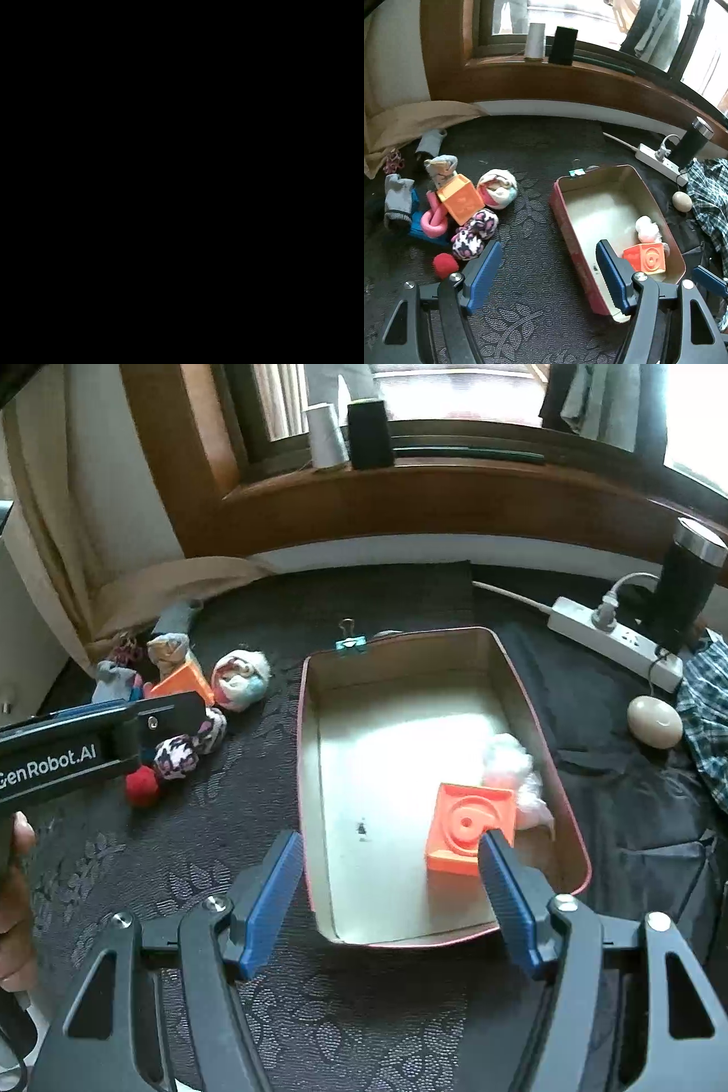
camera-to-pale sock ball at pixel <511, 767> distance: 9.1in
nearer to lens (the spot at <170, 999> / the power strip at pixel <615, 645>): the spot at <170, 999>
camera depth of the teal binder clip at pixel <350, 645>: 11.8in
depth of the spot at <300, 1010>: 7.3in
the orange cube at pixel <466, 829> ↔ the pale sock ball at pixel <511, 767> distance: 2.5in
